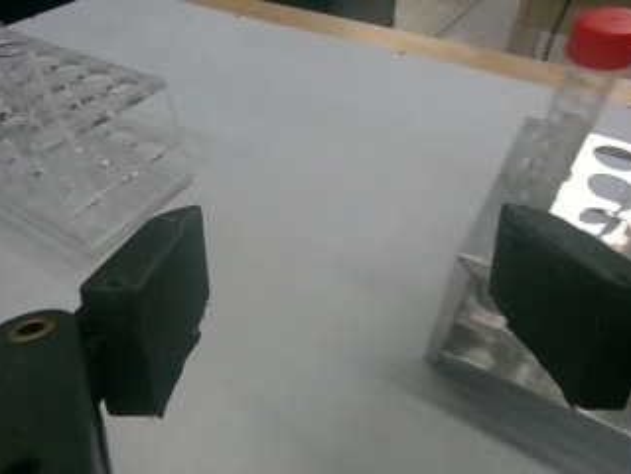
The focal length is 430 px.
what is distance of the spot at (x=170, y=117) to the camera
From the viewpoint of this photo, the spot at (x=170, y=117) is 0.337 metres away.

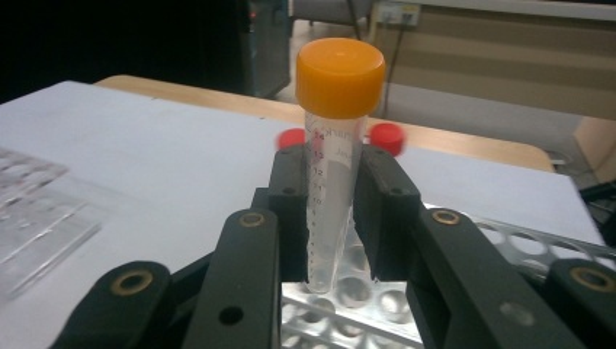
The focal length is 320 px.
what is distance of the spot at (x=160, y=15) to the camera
From the viewpoint of this photo, the spot at (x=160, y=15) is 1.238 metres away.

